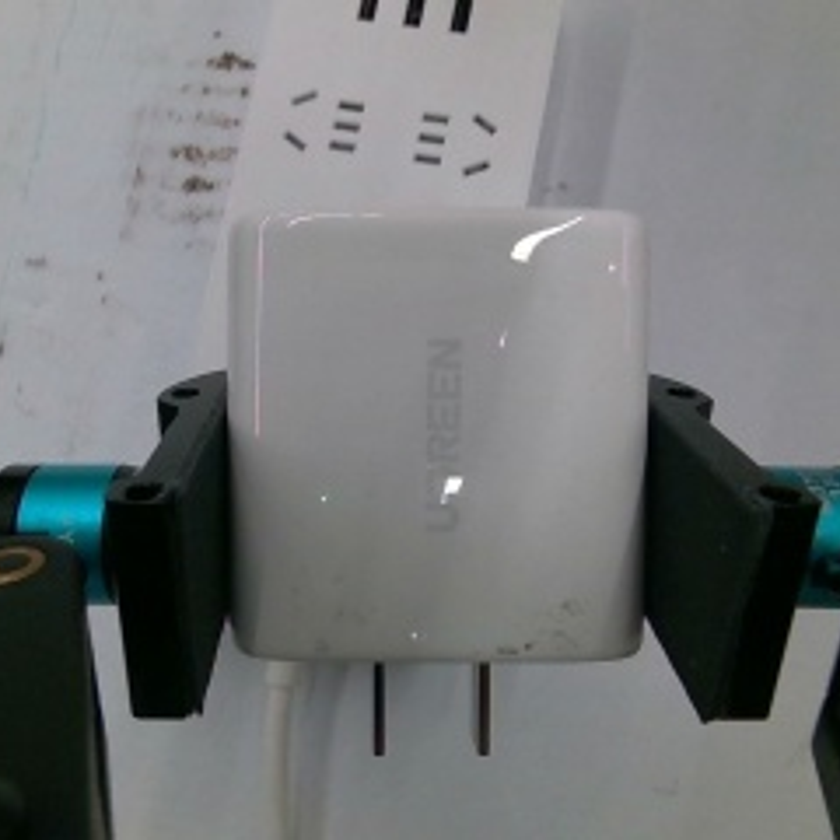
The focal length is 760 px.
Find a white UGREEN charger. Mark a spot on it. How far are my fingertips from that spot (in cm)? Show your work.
Where the fingertips would meet: at (425, 433), depth: about 11.2 cm
White UGREEN charger: at (435, 327), depth: about 7.5 cm
Forward = object depth - fingertip depth = 7.5 - 11.2 = -3.7 cm
Right of the fingertips: about -0.2 cm
Down from the fingertips: about -1.1 cm
Distance = sqrt(forward^2 + right^2 + down^2) = sqrt((-3.7)^2 + (-0.2)^2 + (-1.1)^2) = 3.9 cm
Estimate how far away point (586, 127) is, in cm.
24.5
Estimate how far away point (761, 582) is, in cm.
6.1
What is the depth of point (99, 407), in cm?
24.8
